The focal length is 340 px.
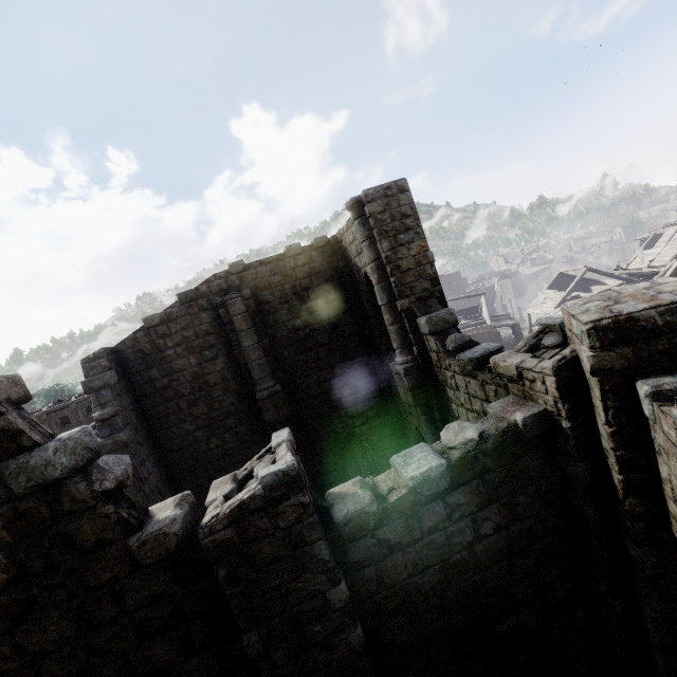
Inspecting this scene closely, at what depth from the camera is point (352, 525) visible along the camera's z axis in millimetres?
4656

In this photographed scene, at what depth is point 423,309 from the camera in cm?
912

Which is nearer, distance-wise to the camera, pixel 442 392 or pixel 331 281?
pixel 442 392

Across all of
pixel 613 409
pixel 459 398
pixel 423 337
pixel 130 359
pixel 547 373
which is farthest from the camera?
pixel 130 359

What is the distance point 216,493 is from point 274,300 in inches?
374

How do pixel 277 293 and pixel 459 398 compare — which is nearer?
pixel 459 398

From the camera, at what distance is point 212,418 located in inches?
523

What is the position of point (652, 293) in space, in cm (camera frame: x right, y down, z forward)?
(383, -55, 414)

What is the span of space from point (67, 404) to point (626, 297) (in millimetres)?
41134

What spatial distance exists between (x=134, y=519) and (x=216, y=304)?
9.73 metres

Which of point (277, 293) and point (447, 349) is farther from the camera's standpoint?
point (277, 293)

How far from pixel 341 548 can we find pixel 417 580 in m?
1.32

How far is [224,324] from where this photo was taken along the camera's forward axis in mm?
12859

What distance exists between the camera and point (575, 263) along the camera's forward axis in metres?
70.7

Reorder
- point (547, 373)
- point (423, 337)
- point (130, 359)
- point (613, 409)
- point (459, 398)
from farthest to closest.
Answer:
point (130, 359) → point (423, 337) → point (459, 398) → point (547, 373) → point (613, 409)

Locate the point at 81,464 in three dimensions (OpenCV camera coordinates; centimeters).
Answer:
(-312, 154, 412)

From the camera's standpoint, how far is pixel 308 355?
13.9 meters

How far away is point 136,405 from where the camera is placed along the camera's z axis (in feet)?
41.1

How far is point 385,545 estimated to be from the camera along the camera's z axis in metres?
4.81

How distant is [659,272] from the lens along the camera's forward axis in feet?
96.7

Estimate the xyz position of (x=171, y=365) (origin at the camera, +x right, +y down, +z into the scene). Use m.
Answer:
(-6.31, 1.02, 12.82)

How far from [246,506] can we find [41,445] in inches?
95.5

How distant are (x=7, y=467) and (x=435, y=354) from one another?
8.07 meters
